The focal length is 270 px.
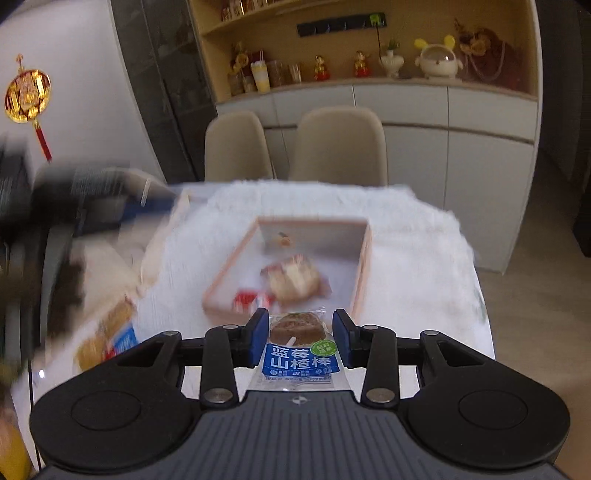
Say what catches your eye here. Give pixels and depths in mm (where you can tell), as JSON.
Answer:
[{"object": "blue-labelled snack packet", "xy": [299, 350]}, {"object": "pink box", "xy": [364, 258], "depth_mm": 356}]

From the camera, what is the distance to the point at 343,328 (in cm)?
11.1

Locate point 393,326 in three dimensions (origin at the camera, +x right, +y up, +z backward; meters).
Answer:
(0.121, -0.099, -0.331)

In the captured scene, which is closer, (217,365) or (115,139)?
(217,365)

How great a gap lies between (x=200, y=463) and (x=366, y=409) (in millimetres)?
37

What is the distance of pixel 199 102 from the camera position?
1.454 metres

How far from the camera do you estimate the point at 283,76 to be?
4.398 feet

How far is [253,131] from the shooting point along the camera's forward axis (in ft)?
4.281

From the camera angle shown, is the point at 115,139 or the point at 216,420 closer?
the point at 216,420

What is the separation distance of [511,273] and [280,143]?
4.935 ft

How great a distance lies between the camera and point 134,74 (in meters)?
1.488

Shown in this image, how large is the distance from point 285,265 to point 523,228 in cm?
191.2

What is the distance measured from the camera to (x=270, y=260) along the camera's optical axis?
1.564 ft

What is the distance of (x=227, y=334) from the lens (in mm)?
94

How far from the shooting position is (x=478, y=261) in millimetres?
1286

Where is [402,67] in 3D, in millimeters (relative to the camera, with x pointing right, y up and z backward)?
(502, 897, -1064)

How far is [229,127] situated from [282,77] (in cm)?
42.3

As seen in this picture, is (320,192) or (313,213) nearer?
(313,213)
